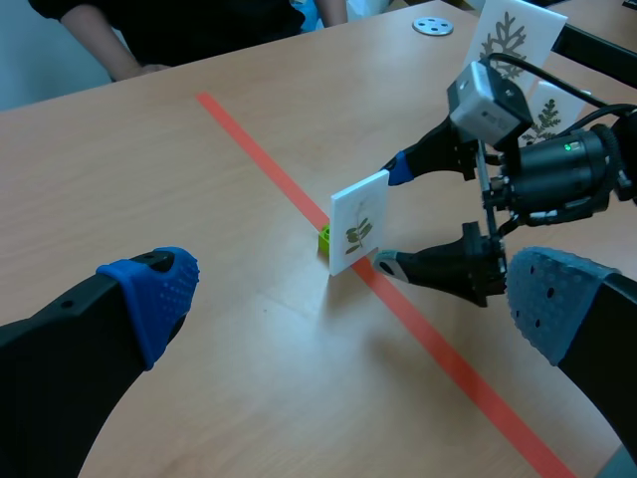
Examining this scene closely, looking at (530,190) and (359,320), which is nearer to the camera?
(530,190)

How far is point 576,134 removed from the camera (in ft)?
0.833

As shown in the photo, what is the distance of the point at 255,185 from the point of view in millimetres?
440

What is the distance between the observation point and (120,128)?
494mm

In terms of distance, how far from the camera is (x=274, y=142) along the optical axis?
489 millimetres

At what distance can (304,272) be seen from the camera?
36.9cm

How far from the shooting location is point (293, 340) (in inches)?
12.86

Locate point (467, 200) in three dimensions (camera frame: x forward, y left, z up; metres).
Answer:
(0.441, -0.164, 0.053)

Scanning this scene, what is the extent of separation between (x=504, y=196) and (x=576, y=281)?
201 mm

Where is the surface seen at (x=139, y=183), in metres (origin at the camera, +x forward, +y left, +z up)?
(0.435, 0.204, 0.071)

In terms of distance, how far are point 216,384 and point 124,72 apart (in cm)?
84.3

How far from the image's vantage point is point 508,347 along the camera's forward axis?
0.330 meters

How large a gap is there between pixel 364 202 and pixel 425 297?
0.107m

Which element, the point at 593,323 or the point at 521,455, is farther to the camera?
the point at 521,455

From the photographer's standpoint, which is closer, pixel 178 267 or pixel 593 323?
pixel 593 323

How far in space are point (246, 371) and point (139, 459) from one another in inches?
3.60

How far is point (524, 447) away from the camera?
0.281 meters

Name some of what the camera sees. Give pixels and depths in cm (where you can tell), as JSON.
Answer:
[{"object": "small green brick", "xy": [324, 237]}, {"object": "card", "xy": [358, 220], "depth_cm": 33.3}]
